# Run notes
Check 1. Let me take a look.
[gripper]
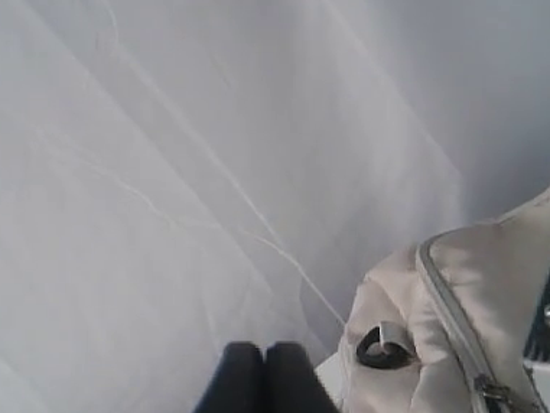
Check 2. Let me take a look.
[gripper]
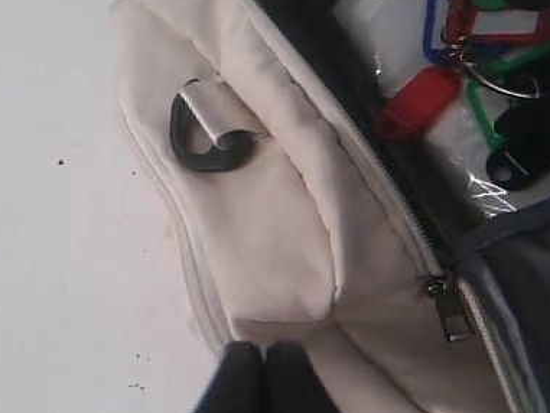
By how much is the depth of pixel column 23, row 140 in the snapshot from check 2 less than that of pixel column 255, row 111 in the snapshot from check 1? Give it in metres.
0.320 meters.

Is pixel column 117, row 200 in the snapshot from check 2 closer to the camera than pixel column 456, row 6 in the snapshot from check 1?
Yes.

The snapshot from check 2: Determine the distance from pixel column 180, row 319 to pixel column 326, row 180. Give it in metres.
Approx. 0.185 meters.

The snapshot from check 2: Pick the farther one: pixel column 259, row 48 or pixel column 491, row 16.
Pixel column 491, row 16.

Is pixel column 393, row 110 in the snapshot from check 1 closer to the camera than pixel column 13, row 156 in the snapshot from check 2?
No.

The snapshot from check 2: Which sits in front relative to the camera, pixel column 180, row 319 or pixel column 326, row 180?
Pixel column 326, row 180.

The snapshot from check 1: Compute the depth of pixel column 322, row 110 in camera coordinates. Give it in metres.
Approx. 0.818 meters.

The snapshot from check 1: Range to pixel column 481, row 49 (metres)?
Approx. 0.820 meters.

